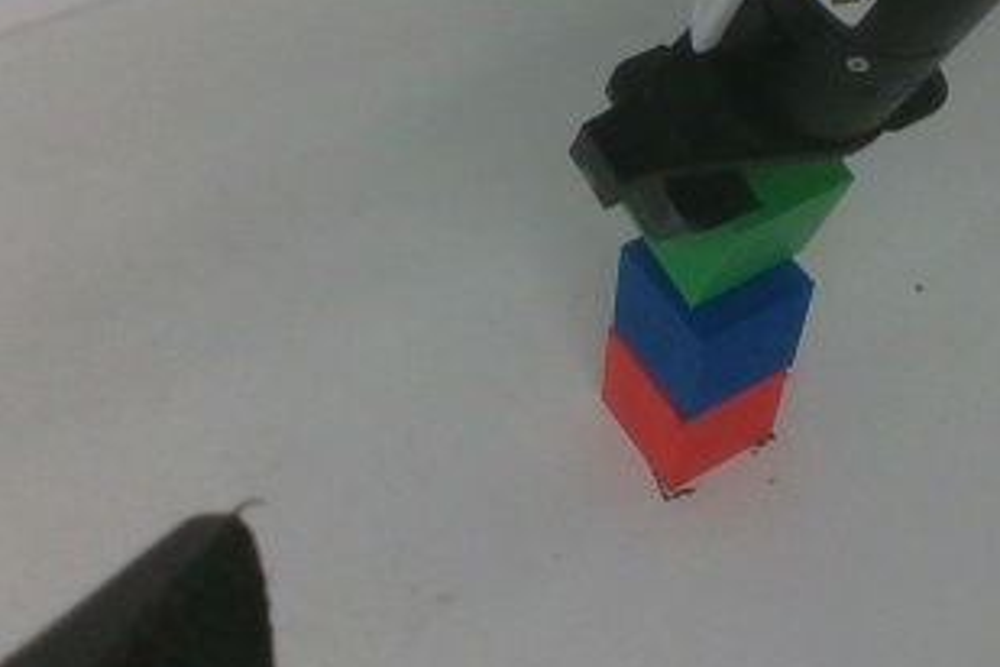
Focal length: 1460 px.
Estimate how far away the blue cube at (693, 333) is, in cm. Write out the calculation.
True size: about 6.6 cm
Edges: (615, 323), (794, 347)
Apparent size = sqrt((794 - 615)^2 + (347 - 323)^2) = 181 px
Distance = focal length * true size / apparent size = 1460 * 6.6 / 181 = 53.2 cm
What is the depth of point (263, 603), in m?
0.12
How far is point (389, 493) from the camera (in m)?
0.56
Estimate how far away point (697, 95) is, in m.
0.40
